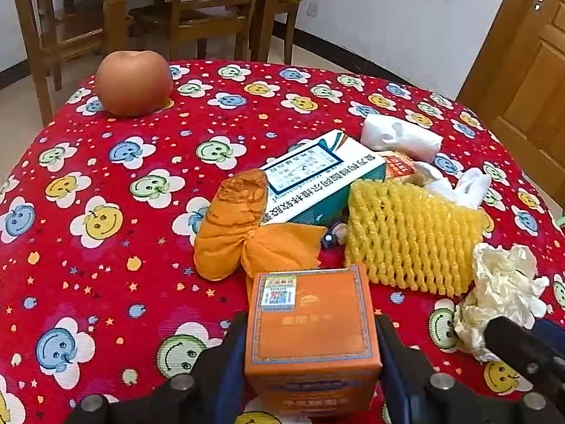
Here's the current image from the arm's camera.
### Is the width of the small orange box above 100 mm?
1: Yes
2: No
2: No

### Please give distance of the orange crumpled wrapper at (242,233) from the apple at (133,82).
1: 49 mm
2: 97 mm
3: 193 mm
3: 193 mm

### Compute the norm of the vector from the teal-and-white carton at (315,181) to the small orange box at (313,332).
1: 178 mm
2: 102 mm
2: 102 mm

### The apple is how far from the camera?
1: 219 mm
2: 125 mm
1: 219 mm

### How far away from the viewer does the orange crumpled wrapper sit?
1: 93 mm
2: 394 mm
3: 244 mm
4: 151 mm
4: 151 mm

